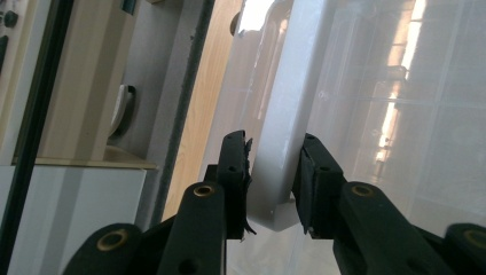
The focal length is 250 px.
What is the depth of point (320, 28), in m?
0.096
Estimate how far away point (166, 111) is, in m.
1.546
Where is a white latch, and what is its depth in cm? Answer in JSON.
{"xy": [287, 115], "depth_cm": 9.7}
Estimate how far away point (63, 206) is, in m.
1.161
